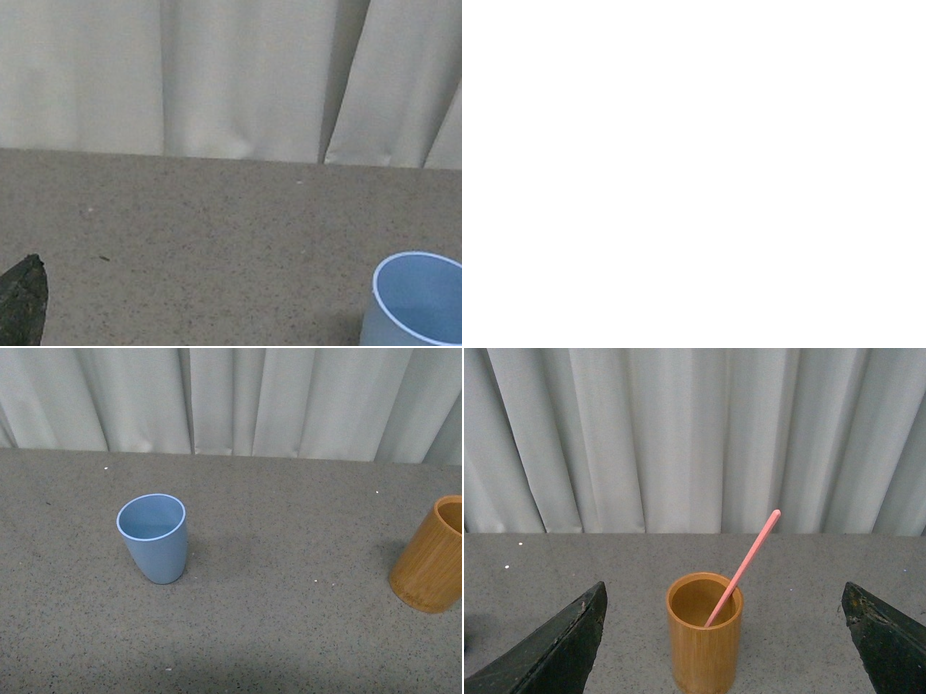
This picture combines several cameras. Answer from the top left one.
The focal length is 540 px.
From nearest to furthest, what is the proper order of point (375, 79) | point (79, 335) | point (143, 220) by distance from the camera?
point (79, 335), point (143, 220), point (375, 79)

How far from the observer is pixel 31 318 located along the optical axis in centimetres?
9.1

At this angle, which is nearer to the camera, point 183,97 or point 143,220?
point 143,220

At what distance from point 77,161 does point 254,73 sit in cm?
23.2

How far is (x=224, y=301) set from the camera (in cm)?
46.8

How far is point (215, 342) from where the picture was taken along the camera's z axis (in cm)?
43.0

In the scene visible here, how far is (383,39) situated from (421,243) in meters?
0.217

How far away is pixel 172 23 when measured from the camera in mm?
572

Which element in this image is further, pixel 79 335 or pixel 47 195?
pixel 47 195

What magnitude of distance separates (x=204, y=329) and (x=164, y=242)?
114 mm

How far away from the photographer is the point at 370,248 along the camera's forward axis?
1.776ft

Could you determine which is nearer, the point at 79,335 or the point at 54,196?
the point at 79,335

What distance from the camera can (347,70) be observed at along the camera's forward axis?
60.9 cm

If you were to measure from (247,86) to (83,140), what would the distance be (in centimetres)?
20.7

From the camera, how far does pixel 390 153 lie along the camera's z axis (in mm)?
666

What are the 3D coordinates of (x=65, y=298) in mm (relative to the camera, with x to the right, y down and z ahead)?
(-143, 108, 455)

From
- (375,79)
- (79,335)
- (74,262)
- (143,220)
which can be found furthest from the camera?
(375,79)

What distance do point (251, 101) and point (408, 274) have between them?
0.985 ft

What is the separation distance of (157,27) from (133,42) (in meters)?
0.031

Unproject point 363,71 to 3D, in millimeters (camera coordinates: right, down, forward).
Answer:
(144, -110, 589)

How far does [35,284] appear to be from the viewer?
0.093 m

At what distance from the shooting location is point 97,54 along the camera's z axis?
1.904 ft

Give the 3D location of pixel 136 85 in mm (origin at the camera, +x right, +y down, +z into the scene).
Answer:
(-106, -99, 600)
